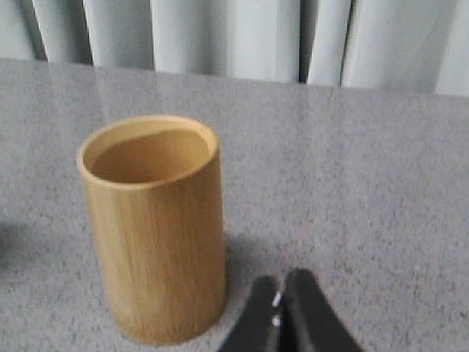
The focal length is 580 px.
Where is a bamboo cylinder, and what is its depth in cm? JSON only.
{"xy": [155, 228], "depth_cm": 31.6}
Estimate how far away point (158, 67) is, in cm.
74.9
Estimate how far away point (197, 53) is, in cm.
74.3
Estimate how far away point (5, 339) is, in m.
0.377
